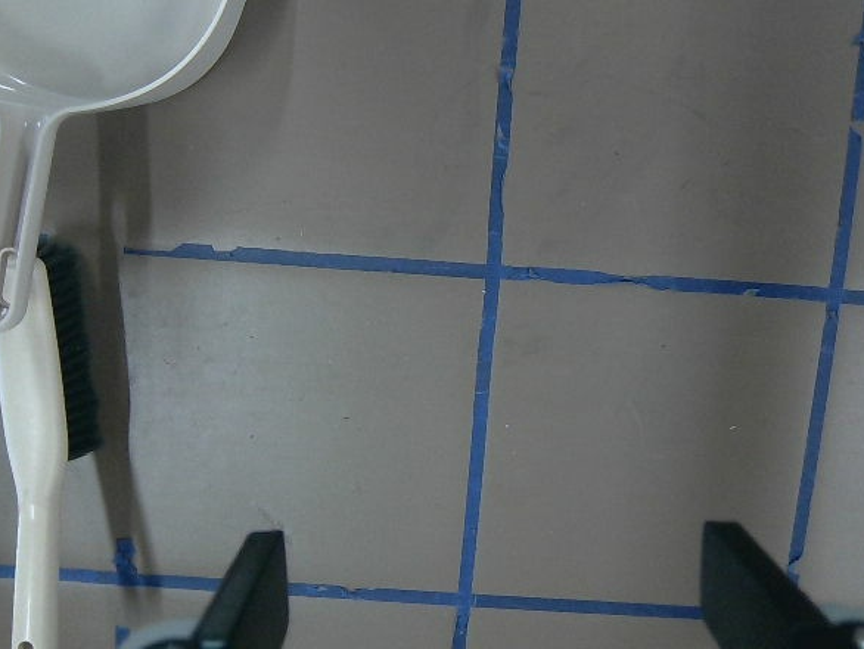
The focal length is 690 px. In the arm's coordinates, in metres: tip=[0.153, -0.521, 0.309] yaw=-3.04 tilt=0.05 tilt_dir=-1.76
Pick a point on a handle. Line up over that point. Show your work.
Handle: pixel (19, 162)
Going straight down, the gripper lands at: (450, 352)
Offset right in the picture: about -0.243 m
Offset up in the picture: about 0.125 m
Picture right, in the arm's axes = (cos(yaw), sin(yaw)) = (cos(-3.04), sin(-3.04)) = (-0.995, -0.101)
Picture up, in the arm's axes = (-sin(yaw), cos(yaw)) = (0.101, -0.995)
Move = offset right * picture right + offset up * picture up = -0.243 * (-0.995, -0.101) + 0.125 * (0.101, -0.995) = (0.254, -0.100) m
Goal = tip + move = (0.153, -0.521) + (0.254, -0.100) = (0.407, -0.621) m
Distance to move = sqrt(0.254^2 + (-0.100)^2) = 0.273 m
Lined up already (within 0.02 m)? 0.273 >= 0.02, so no
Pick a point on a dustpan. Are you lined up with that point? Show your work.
Dustpan: pixel (78, 25)
Going straight down, the gripper lands at: (450, 352)
Offset right in the picture: about -0.234 m
Offset up in the picture: about 0.221 m
Picture right, in the arm's axes = (cos(yaw), sin(yaw)) = (cos(-3.04), sin(-3.04)) = (-0.995, -0.101)
Picture up, in the arm's axes = (-sin(yaw), cos(yaw)) = (0.101, -0.995)
Move = offset right * picture right + offset up * picture up = -0.234 * (-0.995, -0.101) + 0.221 * (0.101, -0.995) = (0.255, -0.196) m
Goal = tip + move = (0.153, -0.521) + (0.255, -0.196) = (0.408, -0.717) m
Distance to move = sqrt(0.255^2 + (-0.196)^2) = 0.322 m
Lined up (within 0.02 m)? 0.322 >= 0.02, so no
